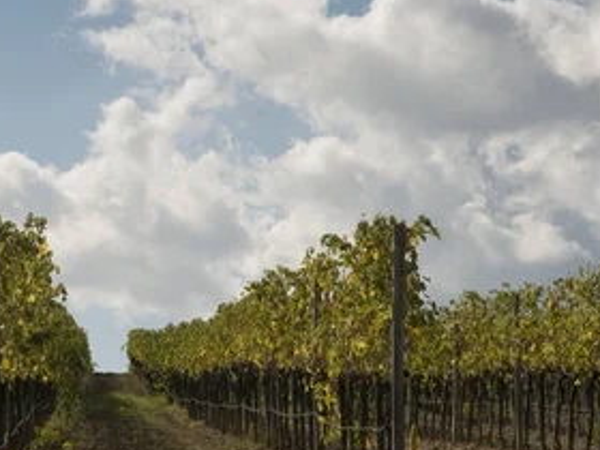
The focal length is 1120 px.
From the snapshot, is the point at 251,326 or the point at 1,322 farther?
the point at 251,326

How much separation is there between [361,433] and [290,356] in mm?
6005

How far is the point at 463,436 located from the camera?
3697 centimetres

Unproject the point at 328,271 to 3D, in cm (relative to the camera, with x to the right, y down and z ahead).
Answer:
(65, 105, 2569)

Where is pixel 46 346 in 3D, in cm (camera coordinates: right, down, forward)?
(-507, 243, 2197)

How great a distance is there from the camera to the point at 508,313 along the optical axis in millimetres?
33548

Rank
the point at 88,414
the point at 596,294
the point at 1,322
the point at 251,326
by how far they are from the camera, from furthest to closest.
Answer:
the point at 88,414
the point at 251,326
the point at 596,294
the point at 1,322

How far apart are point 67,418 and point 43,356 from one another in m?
26.0

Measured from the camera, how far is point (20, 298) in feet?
65.3

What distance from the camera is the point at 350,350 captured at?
22595 millimetres

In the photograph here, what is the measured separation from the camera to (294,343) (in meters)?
27.9

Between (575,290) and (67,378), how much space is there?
1737cm

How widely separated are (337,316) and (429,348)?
1.92 meters

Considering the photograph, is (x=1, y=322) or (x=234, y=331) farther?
(x=234, y=331)

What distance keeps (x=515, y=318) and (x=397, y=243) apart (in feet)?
45.5

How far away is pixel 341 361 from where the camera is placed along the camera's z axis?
896 inches

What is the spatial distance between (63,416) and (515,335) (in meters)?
23.3

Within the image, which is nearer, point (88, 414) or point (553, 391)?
point (553, 391)

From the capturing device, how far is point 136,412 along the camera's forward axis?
193 feet

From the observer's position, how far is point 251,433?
37771 millimetres

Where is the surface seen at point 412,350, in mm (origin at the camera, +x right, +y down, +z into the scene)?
(2063, 2322, 21028)

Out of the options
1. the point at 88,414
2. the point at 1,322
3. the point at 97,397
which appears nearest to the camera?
the point at 1,322

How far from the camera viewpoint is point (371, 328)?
69.8ft
